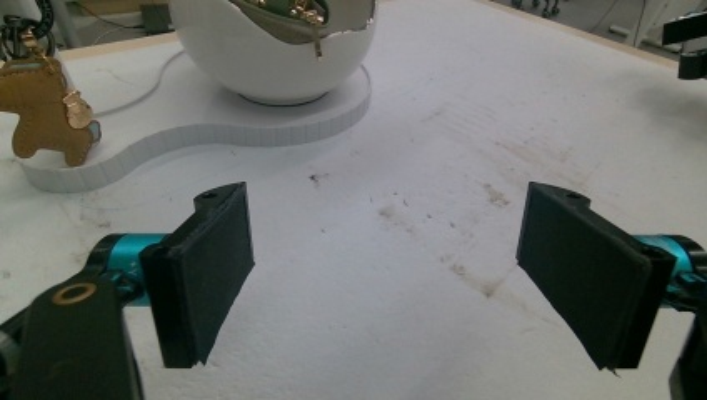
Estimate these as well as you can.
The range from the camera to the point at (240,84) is 23.0 centimetres.
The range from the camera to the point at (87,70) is 29.9 centimetres.
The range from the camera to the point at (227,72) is 22.3 centimetres.
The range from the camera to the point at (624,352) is 7.0 centimetres.
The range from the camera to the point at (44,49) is 16.3 centimetres.
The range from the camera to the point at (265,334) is 15.1 centimetres.
